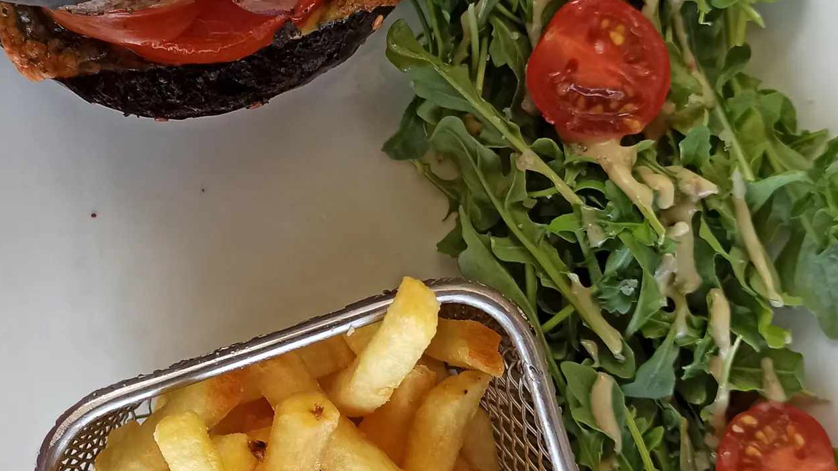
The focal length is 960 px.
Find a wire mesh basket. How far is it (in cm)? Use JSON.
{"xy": [503, 404], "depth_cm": 22.9}
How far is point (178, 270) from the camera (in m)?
0.25
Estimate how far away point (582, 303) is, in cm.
23.4
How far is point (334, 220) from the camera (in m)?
0.26
